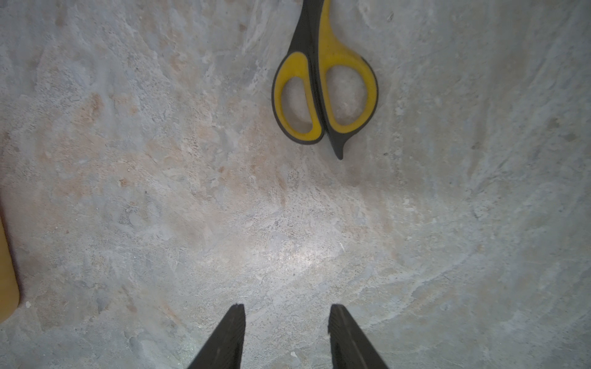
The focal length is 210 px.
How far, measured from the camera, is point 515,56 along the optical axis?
0.410 feet

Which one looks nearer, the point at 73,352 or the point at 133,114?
the point at 133,114

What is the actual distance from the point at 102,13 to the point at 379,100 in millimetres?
213

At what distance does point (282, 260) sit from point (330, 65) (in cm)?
14.1

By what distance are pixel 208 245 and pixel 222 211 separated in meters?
0.034

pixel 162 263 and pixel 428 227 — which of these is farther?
pixel 162 263

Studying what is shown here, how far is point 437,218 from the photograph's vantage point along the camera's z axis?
0.151m

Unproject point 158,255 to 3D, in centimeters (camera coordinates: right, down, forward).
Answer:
(-12.2, 5.5, 19.4)

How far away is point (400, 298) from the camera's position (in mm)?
168

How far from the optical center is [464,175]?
5.61 inches

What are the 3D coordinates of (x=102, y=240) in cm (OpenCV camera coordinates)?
(-18.0, 4.3, 20.0)

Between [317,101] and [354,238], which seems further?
[354,238]

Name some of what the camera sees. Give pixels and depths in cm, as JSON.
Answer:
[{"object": "tabletop", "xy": [160, 191], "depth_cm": 17.9}, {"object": "yellow-and-black scissors", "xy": [319, 48], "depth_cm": 12.9}]

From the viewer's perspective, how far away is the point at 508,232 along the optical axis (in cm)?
14.6

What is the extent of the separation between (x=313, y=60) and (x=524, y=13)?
12.3 centimetres

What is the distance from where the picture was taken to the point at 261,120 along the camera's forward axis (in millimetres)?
154

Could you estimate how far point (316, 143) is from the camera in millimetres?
152

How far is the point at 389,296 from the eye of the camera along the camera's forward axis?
0.169 meters
